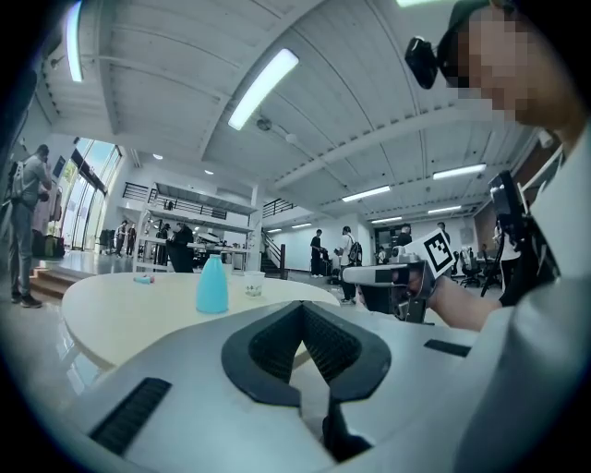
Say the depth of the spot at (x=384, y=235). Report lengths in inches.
215.6
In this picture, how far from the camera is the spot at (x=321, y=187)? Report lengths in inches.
148.2
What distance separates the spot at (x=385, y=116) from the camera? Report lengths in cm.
147.6
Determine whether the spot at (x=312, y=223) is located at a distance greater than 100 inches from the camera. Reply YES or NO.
YES
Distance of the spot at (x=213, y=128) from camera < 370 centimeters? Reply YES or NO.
YES
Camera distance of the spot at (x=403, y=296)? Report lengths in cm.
20.4
